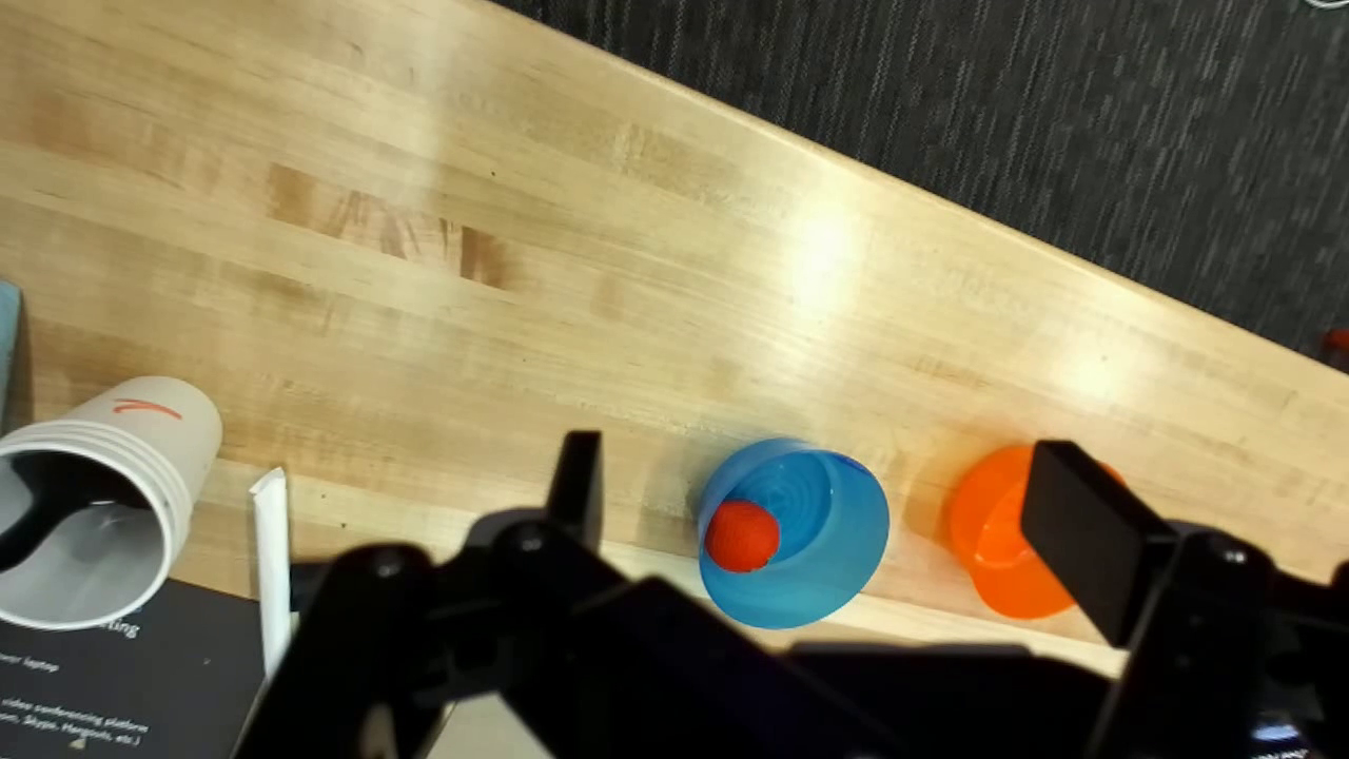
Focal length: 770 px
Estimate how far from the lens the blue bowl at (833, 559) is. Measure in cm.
50.0 centimeters
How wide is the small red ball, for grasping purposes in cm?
4.1 centimeters
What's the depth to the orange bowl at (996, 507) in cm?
50.6 centimeters
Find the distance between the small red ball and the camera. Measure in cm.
44.8 centimeters
